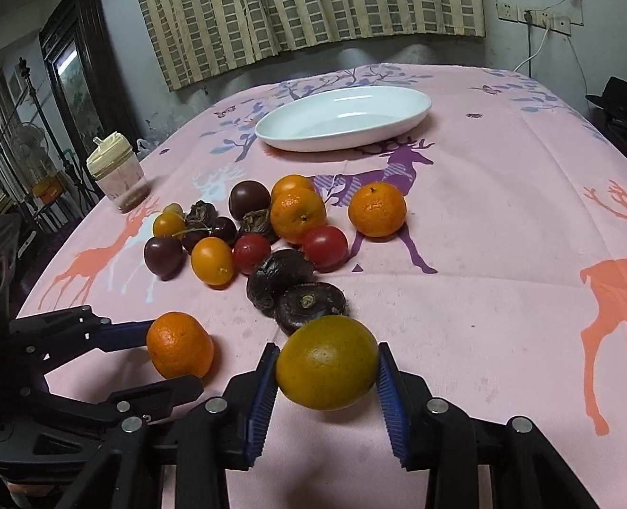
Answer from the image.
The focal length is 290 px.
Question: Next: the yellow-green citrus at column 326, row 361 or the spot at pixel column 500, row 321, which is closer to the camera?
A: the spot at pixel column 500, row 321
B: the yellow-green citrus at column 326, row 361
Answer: B: the yellow-green citrus at column 326, row 361

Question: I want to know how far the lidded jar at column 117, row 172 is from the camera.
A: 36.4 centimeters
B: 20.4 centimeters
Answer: A: 36.4 centimeters

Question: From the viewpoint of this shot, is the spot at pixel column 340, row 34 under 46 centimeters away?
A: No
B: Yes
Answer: A: No

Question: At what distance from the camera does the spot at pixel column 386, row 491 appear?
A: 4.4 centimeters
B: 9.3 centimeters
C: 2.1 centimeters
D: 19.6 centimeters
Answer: B: 9.3 centimeters

